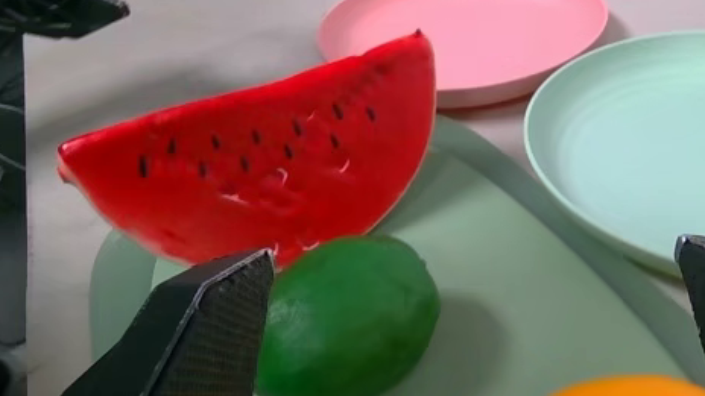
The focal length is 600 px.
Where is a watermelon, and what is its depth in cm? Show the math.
Location: (287, 166)
Edge pixels: (111, 222), (432, 124)
Apparent size = √((432 - 111)² + (222 - 124)²) = 336 px
Physical size ≈ 13.6 cm
Distance = focal length × physical size / apparent size = 600 × 13.6 / 336 = 24.3 cm
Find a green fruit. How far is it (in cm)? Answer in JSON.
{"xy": [353, 316], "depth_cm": 18.5}
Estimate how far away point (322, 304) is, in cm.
18.5
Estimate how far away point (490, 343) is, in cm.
22.6
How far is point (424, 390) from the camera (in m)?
0.214
